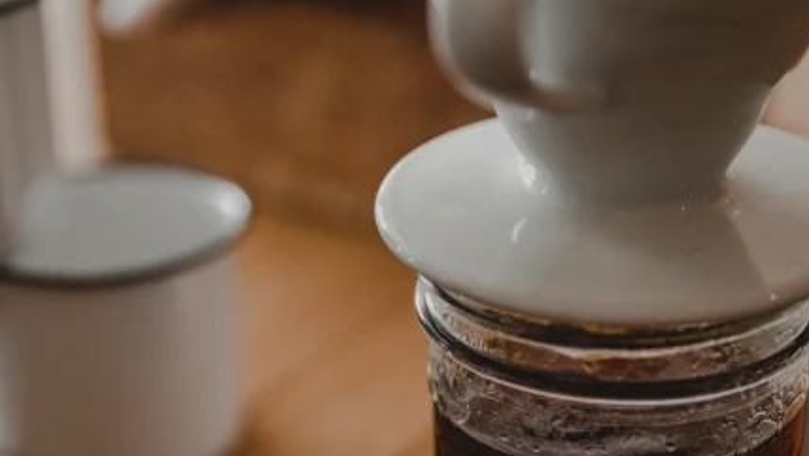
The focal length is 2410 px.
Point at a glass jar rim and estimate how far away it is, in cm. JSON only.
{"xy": [620, 350], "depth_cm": 44.8}
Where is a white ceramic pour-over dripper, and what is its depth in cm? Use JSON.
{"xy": [636, 14], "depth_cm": 39.7}
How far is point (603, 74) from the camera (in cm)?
40.8
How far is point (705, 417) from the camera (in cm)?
46.5
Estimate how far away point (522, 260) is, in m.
0.434
